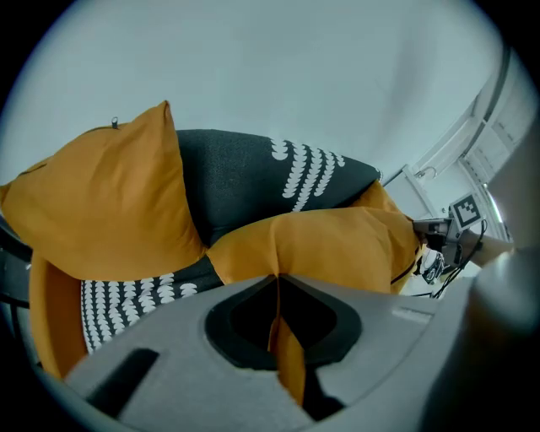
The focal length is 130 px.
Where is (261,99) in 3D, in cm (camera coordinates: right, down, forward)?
(-3.0, -25.4, 22.4)

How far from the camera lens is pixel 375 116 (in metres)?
0.312

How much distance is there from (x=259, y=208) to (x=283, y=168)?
0.492ft

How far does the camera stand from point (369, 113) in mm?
302

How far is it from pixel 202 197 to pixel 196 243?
0.379ft

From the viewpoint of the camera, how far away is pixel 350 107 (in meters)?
0.280

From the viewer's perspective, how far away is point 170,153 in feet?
0.400

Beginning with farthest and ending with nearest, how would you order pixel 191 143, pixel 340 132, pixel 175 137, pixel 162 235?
pixel 340 132 > pixel 191 143 > pixel 162 235 > pixel 175 137

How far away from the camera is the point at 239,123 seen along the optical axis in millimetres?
257

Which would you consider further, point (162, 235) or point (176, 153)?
point (162, 235)

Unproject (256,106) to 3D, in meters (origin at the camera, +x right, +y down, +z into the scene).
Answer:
(-0.040, -0.244, 0.235)

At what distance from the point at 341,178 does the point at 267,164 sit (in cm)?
32.3

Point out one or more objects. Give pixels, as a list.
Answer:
- cushion (329, 240)

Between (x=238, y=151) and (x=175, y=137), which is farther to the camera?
(x=238, y=151)

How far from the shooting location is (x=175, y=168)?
13.9 centimetres

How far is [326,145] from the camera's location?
397mm

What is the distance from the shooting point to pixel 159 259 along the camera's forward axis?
202mm
